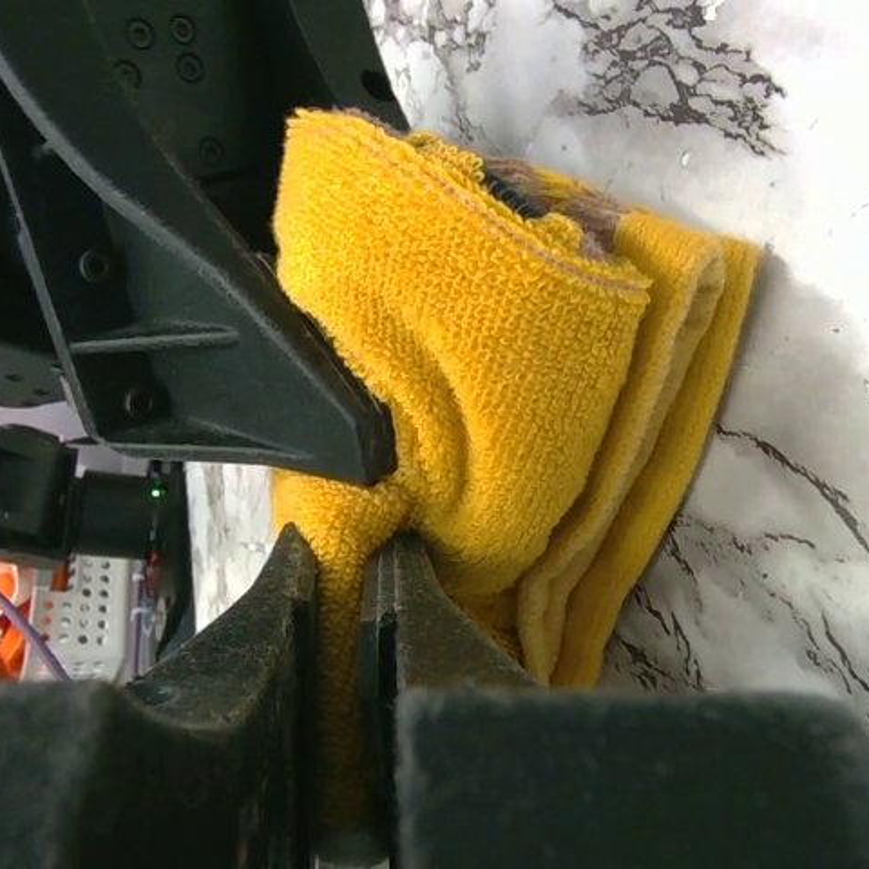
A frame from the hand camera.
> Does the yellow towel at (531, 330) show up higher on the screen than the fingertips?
yes
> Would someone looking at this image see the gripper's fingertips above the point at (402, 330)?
no
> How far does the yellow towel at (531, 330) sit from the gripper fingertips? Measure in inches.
2.3
